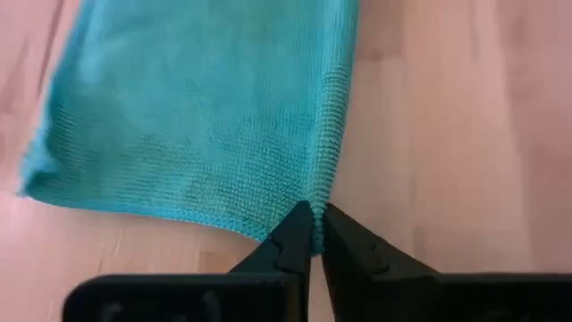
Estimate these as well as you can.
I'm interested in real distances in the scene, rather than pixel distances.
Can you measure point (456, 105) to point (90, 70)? 6.7in.
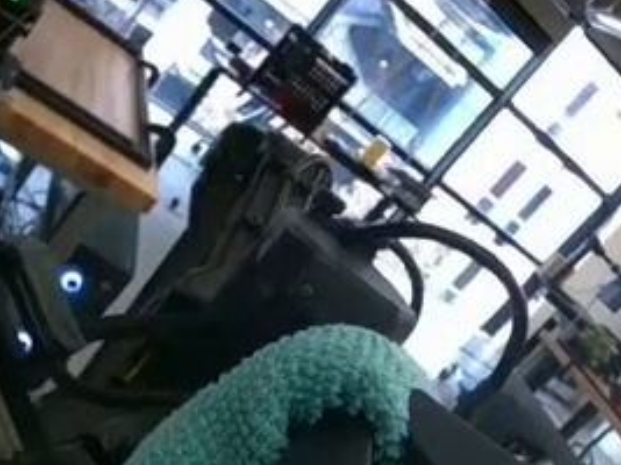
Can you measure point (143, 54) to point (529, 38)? 135.8in.
